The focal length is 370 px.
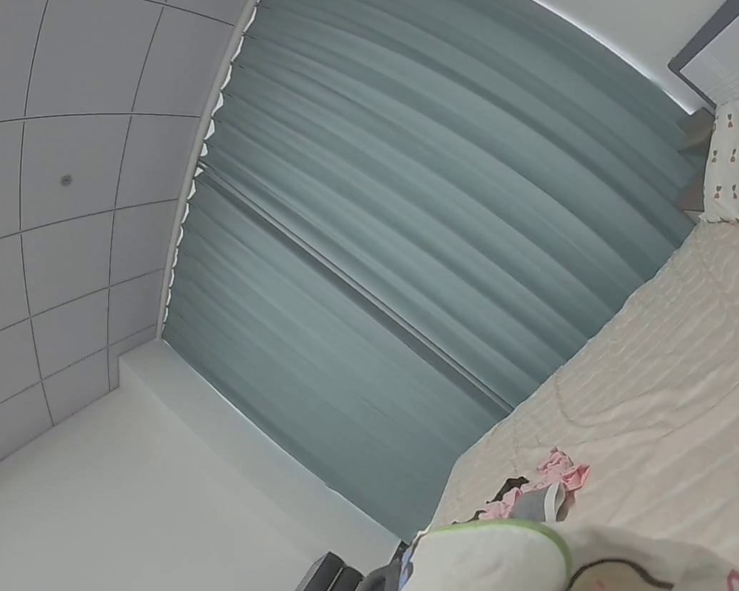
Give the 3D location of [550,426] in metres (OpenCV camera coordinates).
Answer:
(0.616, 0.427, 1.101)

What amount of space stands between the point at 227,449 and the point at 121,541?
1081mm

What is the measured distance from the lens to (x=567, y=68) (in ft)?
4.564

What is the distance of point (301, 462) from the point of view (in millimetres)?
2818

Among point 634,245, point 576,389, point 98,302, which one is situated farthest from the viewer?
point 98,302

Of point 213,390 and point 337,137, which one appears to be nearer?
point 337,137

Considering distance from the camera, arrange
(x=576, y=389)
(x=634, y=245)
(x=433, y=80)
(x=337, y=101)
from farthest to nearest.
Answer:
(x=337, y=101) > (x=433, y=80) > (x=634, y=245) > (x=576, y=389)

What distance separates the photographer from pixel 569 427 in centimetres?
97.3

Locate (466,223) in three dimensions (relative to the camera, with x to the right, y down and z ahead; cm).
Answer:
(46.2, -35.3, 175.9)

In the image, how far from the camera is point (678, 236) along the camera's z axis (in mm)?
1357

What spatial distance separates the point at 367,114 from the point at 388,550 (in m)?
3.003

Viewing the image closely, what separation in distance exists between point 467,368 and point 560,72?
151.8 cm

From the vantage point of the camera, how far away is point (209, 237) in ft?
8.403

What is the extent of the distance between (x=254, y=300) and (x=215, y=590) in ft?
6.970

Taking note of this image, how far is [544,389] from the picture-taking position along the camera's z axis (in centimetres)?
140.6

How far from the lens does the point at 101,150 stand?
1.771 metres

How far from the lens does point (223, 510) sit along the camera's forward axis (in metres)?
2.536

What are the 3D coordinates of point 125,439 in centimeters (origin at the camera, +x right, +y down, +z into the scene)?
(-208.5, 110.8, 263.1)

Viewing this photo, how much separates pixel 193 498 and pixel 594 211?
10.786 ft

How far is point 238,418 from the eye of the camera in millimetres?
2907

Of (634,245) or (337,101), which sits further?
(337,101)

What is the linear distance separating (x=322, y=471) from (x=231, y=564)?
1.031m

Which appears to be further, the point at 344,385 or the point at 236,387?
the point at 236,387
